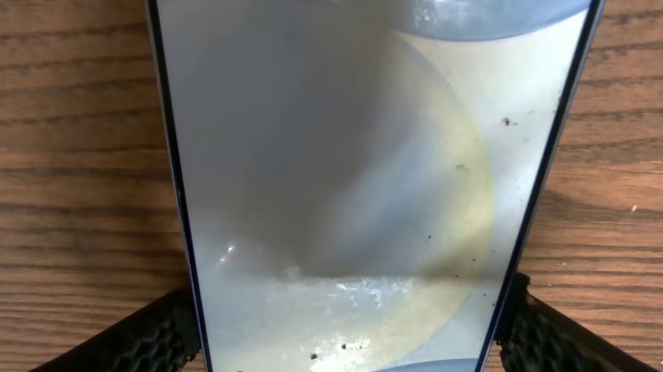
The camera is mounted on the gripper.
camera-to-point (292, 321) distance (meters): 0.088
point (561, 200) ↔ point (271, 181) distance (meters): 0.068
line length point (292, 321) to point (235, 160) (meters): 0.044
range to point (133, 158) (meters): 0.077
nearest pick (point (121, 29), point (232, 310)): point (121, 29)
viewer distance to point (235, 160) (meters): 0.070
